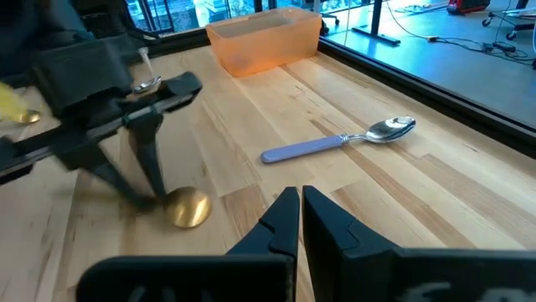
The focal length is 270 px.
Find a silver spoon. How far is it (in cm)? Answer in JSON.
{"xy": [388, 130], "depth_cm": 28.6}
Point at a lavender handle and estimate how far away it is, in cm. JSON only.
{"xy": [272, 155], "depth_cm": 28.3}
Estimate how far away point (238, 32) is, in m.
0.526
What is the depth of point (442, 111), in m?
0.324
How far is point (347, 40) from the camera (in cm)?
308.6
